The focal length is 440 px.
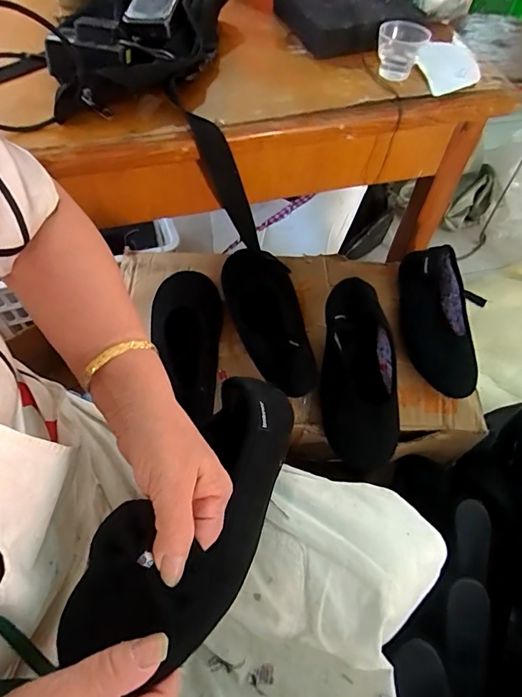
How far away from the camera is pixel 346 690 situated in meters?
0.386

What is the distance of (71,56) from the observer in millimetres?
416

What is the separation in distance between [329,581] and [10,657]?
0.761 feet

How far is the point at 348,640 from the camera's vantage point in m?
0.355

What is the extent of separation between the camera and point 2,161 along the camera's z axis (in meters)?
0.273

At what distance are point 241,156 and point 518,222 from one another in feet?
3.097

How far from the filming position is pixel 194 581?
0.877 feet

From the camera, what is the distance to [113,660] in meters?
0.239

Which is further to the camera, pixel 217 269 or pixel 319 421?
pixel 217 269

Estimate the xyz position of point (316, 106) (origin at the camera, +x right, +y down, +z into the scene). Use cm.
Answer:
(6.1, -26.7, 48.7)

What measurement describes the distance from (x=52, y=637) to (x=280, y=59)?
25.40 inches

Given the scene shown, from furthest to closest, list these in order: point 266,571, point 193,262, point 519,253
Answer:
point 519,253 → point 193,262 → point 266,571

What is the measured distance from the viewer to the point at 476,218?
1.196 meters

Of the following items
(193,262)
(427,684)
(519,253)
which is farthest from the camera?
(519,253)

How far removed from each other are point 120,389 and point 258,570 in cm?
19.5

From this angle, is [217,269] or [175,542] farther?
[217,269]

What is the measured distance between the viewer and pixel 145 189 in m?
0.498

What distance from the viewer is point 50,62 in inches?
17.76

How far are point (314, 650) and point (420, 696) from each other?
0.588 feet

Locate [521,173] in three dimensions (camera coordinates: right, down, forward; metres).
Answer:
(0.620, -0.415, 1.051)

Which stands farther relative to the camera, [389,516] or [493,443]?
[493,443]

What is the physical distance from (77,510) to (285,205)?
85.4 cm

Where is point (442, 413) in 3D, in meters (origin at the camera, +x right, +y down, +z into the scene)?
(0.253, 0.090, 0.612)
